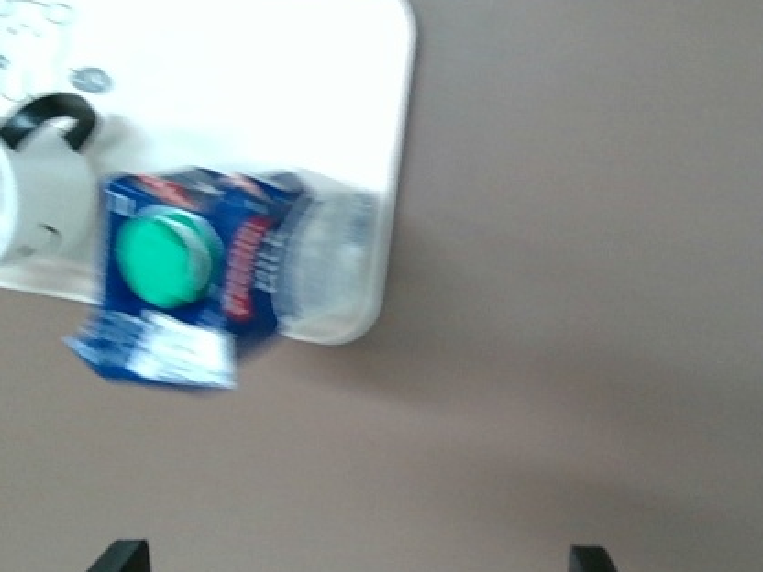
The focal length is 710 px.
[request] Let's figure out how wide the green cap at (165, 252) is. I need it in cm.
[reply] 3.4 centimeters.
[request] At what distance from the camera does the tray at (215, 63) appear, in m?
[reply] 0.430 meters.
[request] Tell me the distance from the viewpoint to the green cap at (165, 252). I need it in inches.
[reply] 9.5 inches.
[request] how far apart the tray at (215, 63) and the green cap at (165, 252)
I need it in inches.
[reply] 9.1 inches.
